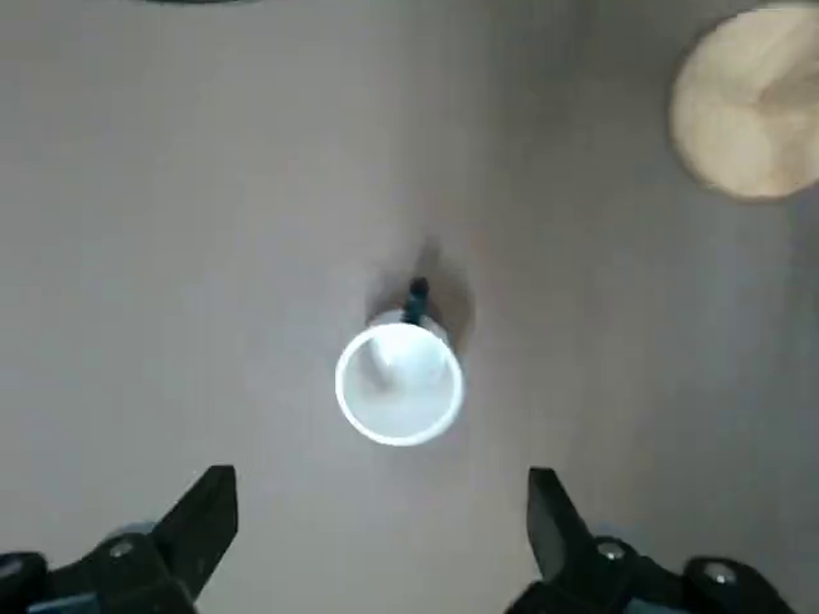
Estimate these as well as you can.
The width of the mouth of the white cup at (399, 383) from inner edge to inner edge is 8.9cm.
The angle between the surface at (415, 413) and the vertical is 7°.
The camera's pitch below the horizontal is 80°.
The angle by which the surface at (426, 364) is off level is 5°.
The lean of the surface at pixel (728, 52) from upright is 88°.
